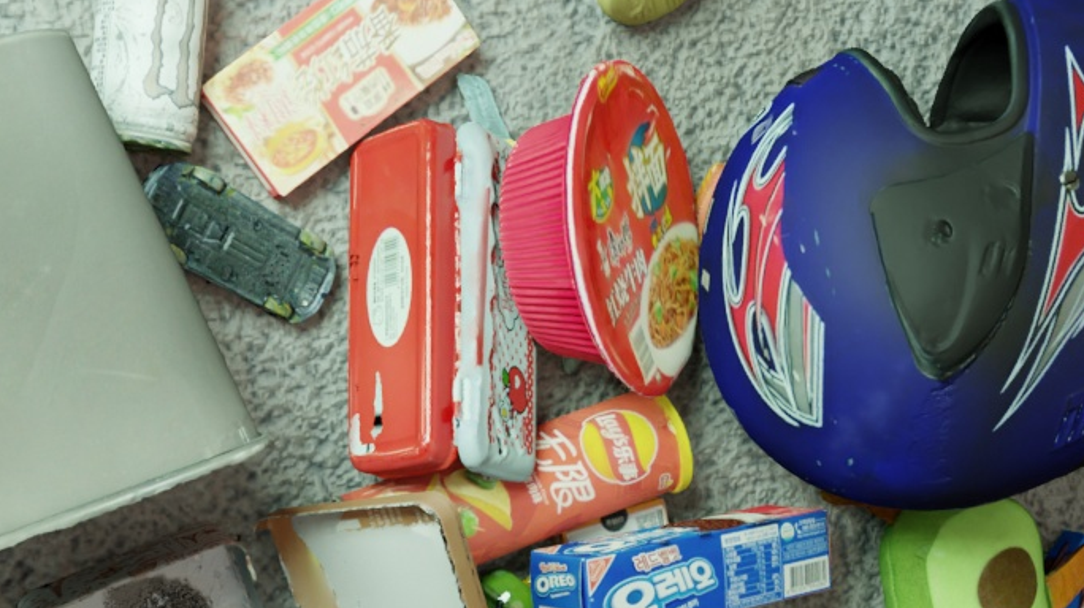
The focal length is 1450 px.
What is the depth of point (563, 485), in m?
0.848
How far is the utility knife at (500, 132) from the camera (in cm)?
89.6
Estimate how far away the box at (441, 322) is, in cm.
84.0
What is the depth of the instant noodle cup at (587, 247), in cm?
84.5
